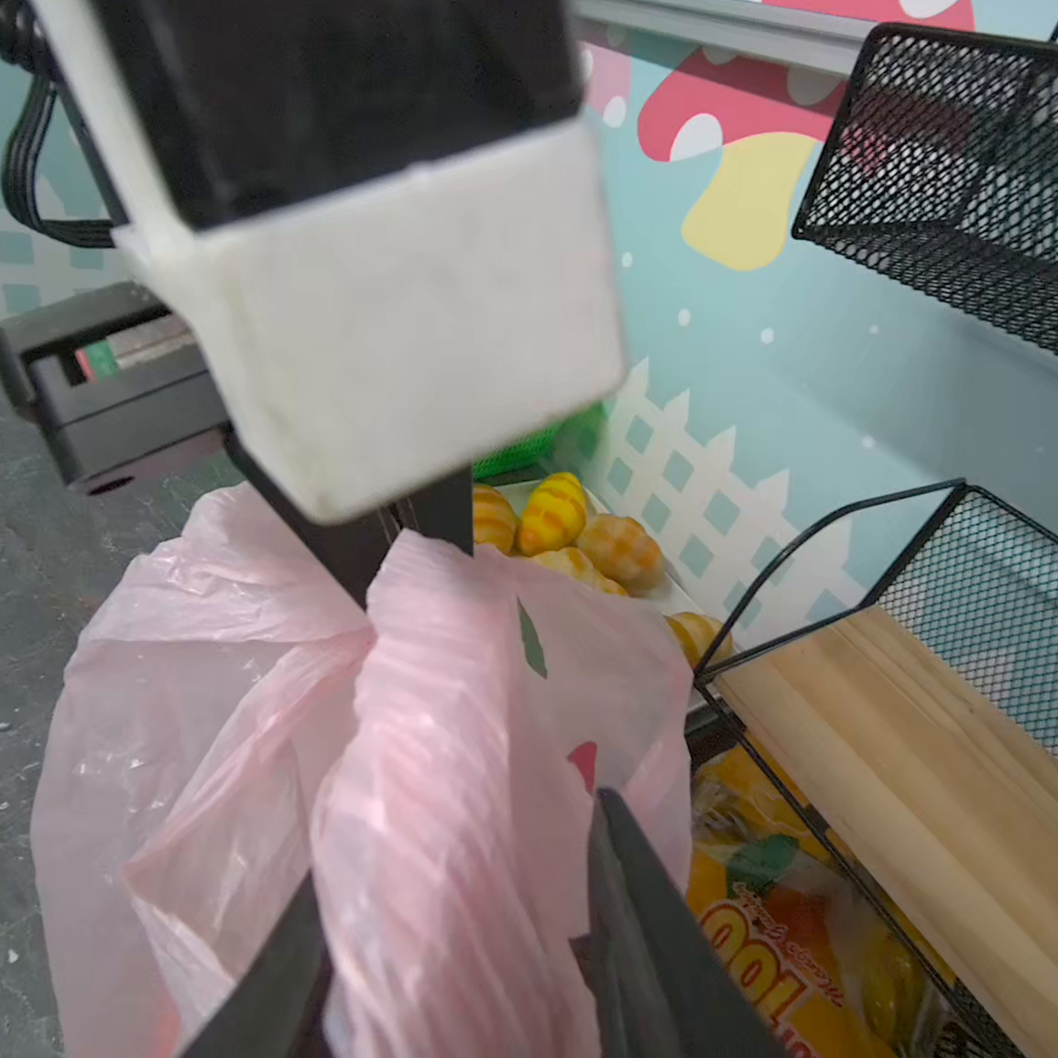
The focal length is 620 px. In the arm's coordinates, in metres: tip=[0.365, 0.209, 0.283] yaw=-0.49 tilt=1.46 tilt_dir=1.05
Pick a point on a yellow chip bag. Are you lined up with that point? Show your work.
Yellow chip bag: at (842, 995)
Where the gripper would land if it went straight down: (481, 836)
Error right in the picture ≈ 0.213 m
Error up in the picture ≈ 0.058 m (as if seen from straight overhead; perspective puts the point's pixel below the landing spot)
Picture right, in the arm's axes = (cos(yaw), sin(yaw)) = (cos(-0.49), sin(-0.49)) = (0.882, -0.471)
Picture up, in the arm's axes = (-sin(yaw), cos(yaw)) = (0.471, 0.882)
Move = error right * picture right + error up * picture up = 0.213 * (0.882, -0.471) + 0.058 * (0.471, 0.882) = (0.215, -0.049) m
Target = tip + move = (0.365, 0.209) + (0.215, -0.049) = (0.580, 0.160) m
Distance to move = sqrt(0.215^2 + (-0.049)^2) = 0.221 m
Lined up (within 0.02 m)? 0.221 >= 0.02, so no
